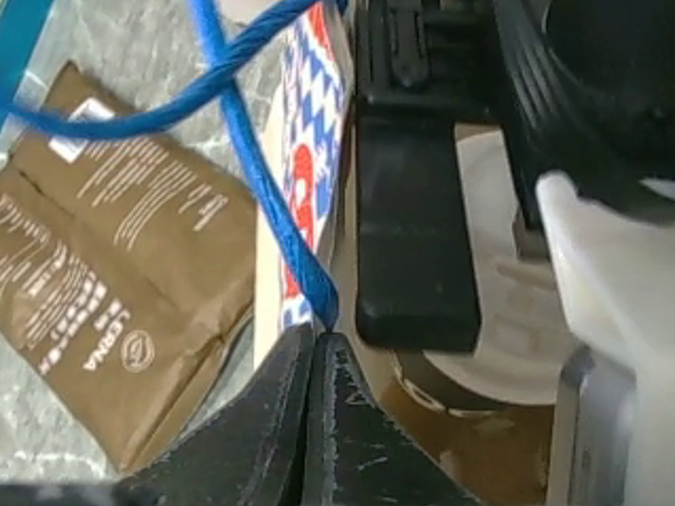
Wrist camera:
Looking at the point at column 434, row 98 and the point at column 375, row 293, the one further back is the point at column 434, row 98.
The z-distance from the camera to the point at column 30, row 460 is 23.2 inches.
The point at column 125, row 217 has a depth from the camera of 22.3 inches.
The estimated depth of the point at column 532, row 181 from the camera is 5.3 inches.
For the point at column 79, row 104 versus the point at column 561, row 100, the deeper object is the point at column 79, row 104.
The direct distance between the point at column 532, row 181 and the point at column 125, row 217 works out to 18.4 inches.
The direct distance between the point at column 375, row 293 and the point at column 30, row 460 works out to 20.5 inches.
